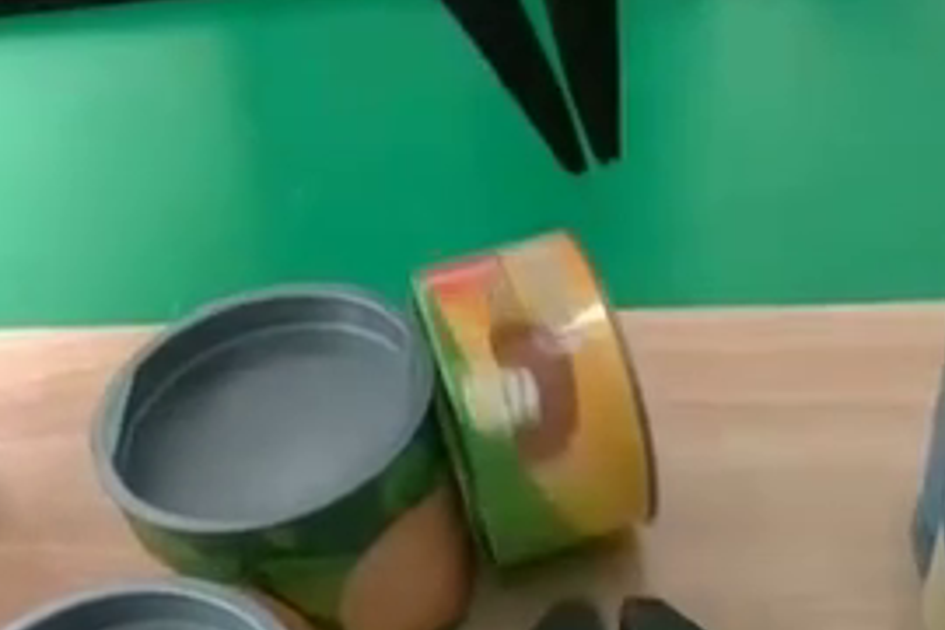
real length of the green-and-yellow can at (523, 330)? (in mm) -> 56
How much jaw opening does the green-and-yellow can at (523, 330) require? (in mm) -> 33
